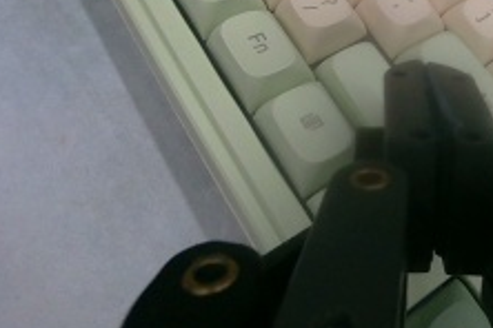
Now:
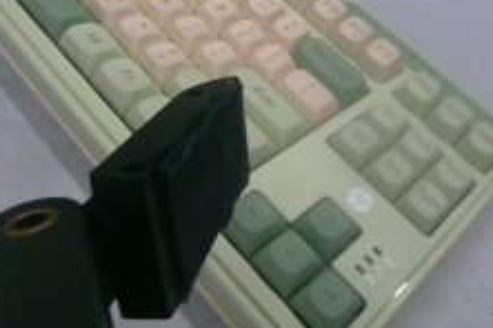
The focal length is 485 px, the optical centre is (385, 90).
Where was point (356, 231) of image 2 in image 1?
out of view
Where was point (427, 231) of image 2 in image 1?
out of view
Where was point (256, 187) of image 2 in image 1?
hidden
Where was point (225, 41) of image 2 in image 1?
out of view
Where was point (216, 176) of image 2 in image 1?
on the gripper
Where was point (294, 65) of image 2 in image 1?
out of view
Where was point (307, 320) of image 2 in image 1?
out of view
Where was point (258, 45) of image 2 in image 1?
out of view
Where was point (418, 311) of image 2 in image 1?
out of view
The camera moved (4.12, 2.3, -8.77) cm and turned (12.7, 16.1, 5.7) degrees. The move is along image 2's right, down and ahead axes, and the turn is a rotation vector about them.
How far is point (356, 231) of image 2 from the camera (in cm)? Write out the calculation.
Same point in image 1: out of view, so can't triangulate
Depth ≈ 17.9 cm
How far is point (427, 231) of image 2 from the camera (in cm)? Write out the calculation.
Same point in image 1: out of view, so can't triangulate
Depth ≈ 19.1 cm
